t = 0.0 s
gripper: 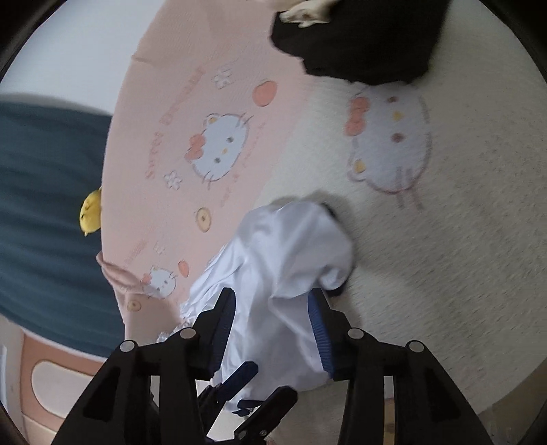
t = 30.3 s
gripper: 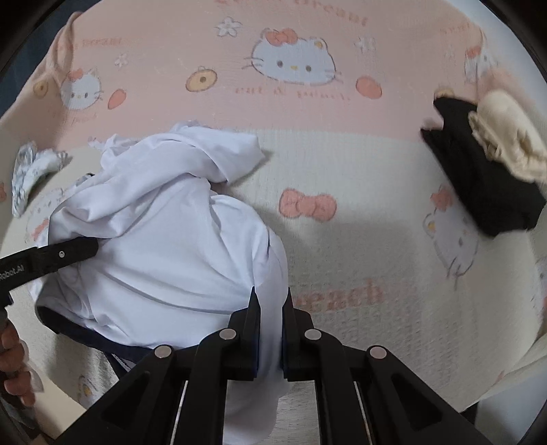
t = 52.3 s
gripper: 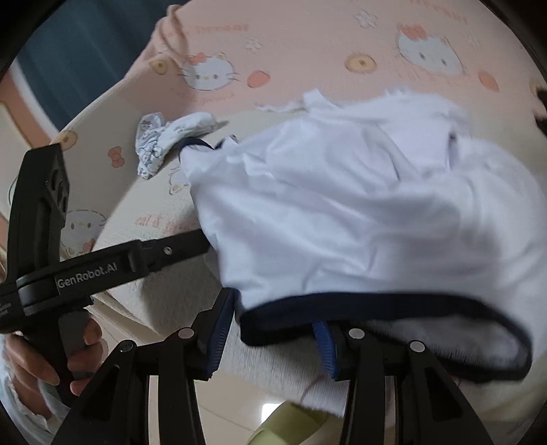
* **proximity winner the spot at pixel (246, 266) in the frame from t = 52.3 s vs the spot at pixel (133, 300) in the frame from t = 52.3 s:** the spot at pixel (246, 266) in the frame from t = 52.3 s
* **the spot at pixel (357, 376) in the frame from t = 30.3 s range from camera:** 6.3 cm
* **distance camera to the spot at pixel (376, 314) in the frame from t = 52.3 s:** 9.2 cm
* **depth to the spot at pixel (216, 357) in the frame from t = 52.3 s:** 7.5 cm
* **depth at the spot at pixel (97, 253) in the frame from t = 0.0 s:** 71.6 cm
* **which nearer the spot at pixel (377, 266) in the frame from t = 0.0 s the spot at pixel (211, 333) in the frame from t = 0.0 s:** the spot at pixel (211, 333) in the frame from t = 0.0 s
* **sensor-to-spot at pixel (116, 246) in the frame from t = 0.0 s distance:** 67.4 cm
